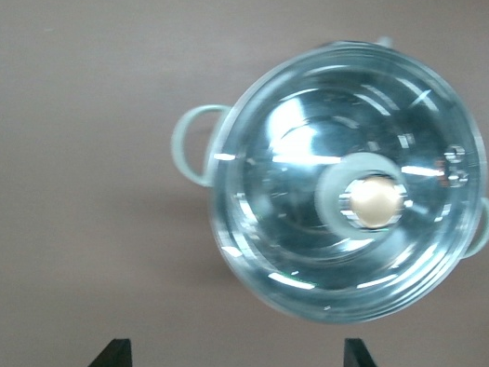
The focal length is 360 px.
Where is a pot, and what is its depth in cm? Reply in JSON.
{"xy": [268, 262], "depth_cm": 35.4}
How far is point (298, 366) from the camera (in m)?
0.493
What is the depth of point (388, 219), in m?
0.256
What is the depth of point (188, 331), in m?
0.472
